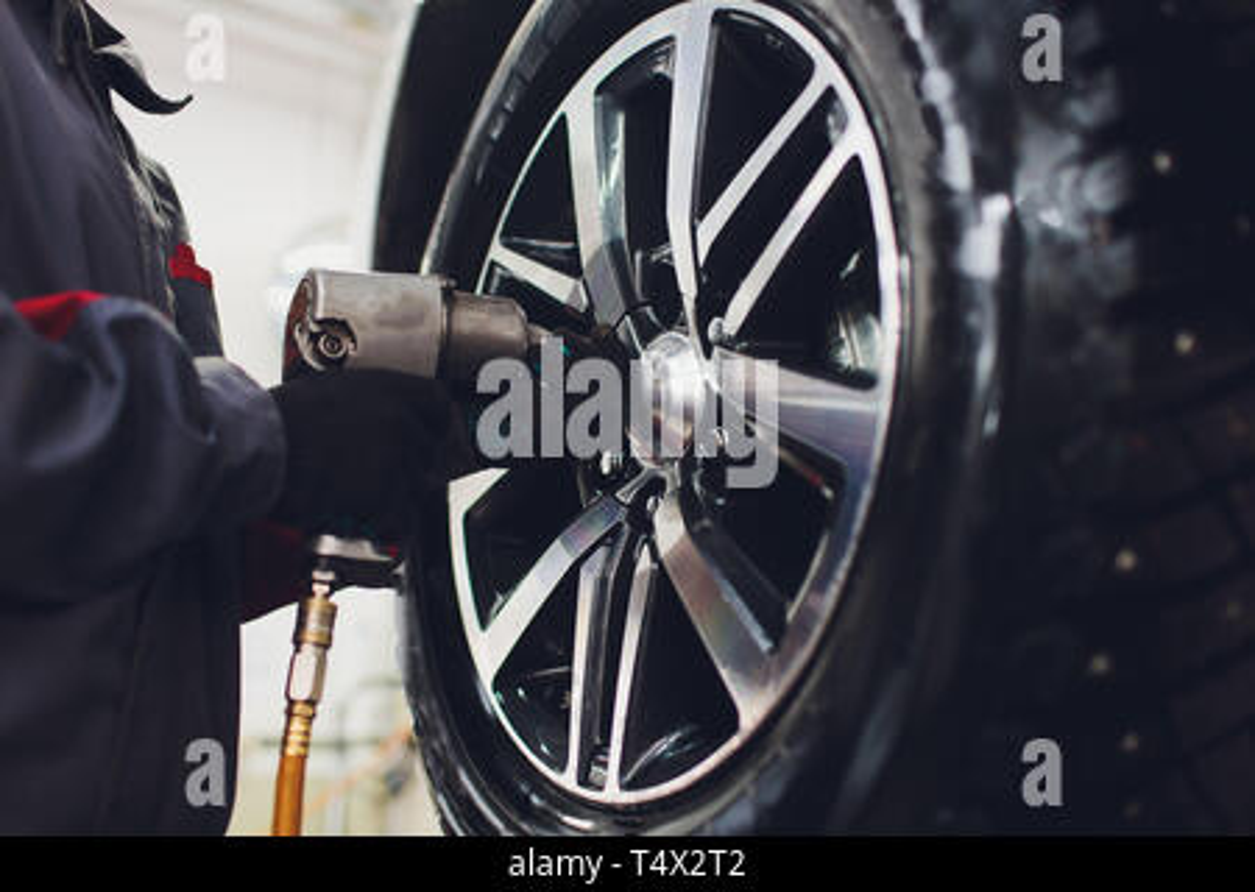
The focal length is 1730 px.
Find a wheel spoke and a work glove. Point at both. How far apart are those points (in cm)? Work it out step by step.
Wheel spoke: pixel (631, 662), depth ≈ 109.9 cm
Work glove: pixel (366, 452), depth ≈ 107.5 cm
Difference in the image plane ≈ 21.2 cm
Depth difference = 109.9 − 107.5 = 2.4 cm
Straight-line distance = √(difference in the image plane² + depth difference²) = √(21.2² + 2.4²) = 21.3 cm
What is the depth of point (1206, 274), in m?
0.855
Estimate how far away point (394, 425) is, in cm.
108.0
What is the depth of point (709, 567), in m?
1.036
